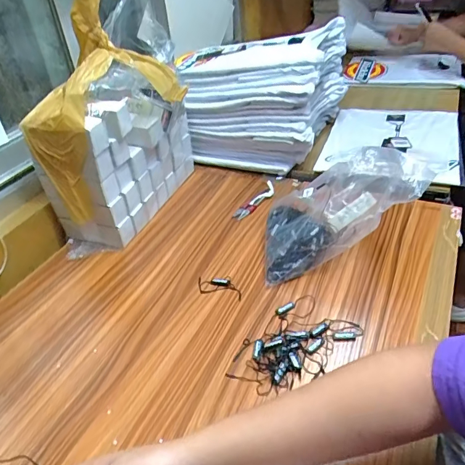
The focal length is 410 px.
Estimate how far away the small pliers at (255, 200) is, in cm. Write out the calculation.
Edges: (237, 219), (273, 185)
Actual size across the line of sight ≈ 9.5 cm
Apparent size = sqrt((273 - 237)^2 + (219 - 185)^2) = 50 px
Depth = focal length * actual size / apparent size = 410 * 9.5 / 50 = 77.9 cm
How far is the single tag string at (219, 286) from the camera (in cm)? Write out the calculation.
Edges: (197, 283), (240, 291)
Actual size across the line of sight ≈ 6.4 cm
Apparent size = sqrt((240 - 197)^2 + (291 - 283)^2) = 44 px
Depth = focal length * actual size / apparent size = 410 * 6.4 / 44 = 59.6 cm
